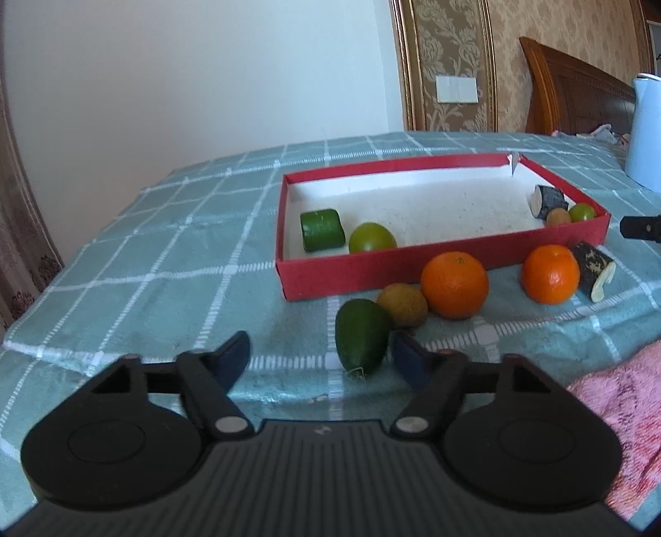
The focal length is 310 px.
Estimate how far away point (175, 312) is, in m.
0.22
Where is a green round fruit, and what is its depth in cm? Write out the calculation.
Position in the image: (370, 236)
Edge pixels: (349, 239), (391, 233)
Size in pixels = √((391 - 349)² + (239 - 233)²) = 42 px
Actual size ≈ 3.0 cm
Depth = focal length · actual size / size in pixels = 310 · 3.0 / 42 = 22.1 cm
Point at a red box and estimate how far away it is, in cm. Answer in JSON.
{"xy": [453, 181], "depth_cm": 35.4}
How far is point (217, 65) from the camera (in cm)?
69.1
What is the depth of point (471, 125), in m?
0.89
